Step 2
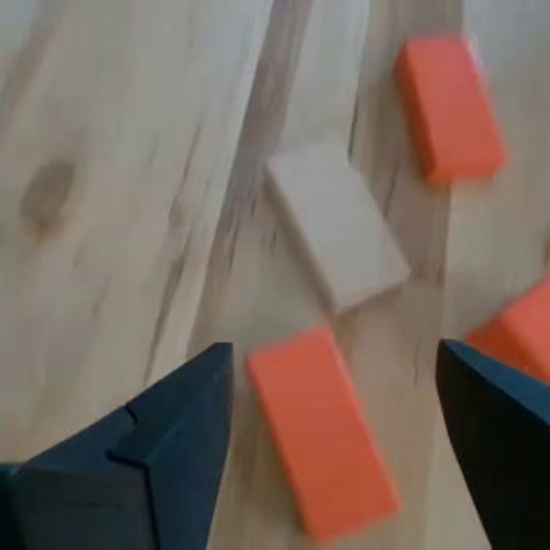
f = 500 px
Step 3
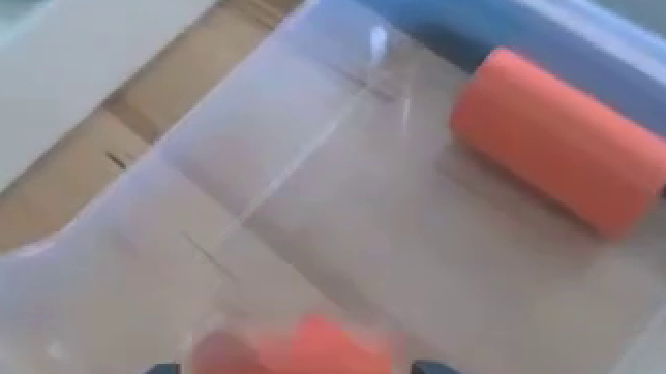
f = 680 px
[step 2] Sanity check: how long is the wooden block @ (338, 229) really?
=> 6.1 centimetres
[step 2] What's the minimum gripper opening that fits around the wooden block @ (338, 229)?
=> 3.3 centimetres
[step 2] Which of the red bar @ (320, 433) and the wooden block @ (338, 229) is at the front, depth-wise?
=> the red bar
